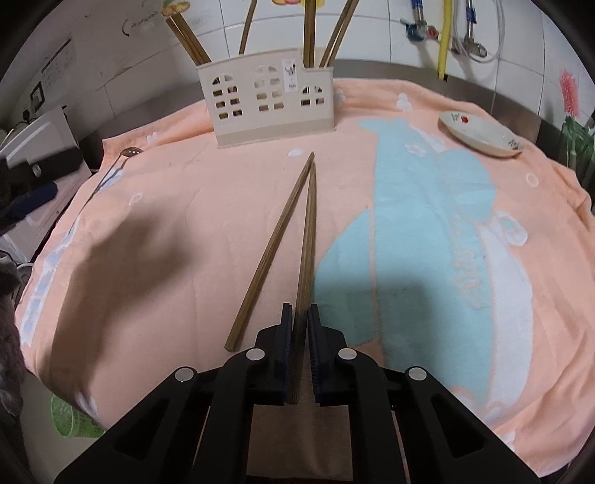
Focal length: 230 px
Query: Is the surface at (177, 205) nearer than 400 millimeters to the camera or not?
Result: Yes
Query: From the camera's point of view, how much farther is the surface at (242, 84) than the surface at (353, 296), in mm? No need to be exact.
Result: 105 millimeters
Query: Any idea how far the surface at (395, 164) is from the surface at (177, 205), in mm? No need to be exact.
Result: 259 millimeters
